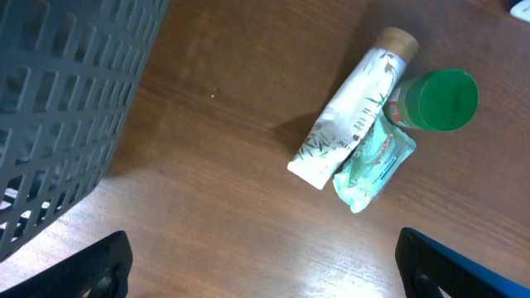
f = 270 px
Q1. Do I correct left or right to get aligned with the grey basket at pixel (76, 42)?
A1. That's left.

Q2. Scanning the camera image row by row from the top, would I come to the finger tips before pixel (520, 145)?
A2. No.

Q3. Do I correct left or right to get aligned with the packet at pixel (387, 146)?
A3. That's right.

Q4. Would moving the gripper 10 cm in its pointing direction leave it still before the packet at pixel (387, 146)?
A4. Yes.

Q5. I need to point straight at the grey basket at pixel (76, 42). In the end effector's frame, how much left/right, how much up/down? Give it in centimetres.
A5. Move the gripper 12 cm left and 6 cm up.

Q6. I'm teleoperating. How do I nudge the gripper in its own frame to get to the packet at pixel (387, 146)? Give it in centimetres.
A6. In the end effector's own frame, reaching the packet at pixel (387, 146) takes a move of 15 cm right, 7 cm down and 22 cm forward.

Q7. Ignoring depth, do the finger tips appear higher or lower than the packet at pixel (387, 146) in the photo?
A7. In the photo, the finger tips appear lower than the packet at pixel (387, 146).

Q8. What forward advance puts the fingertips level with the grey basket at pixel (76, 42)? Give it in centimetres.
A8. Still 12 cm.

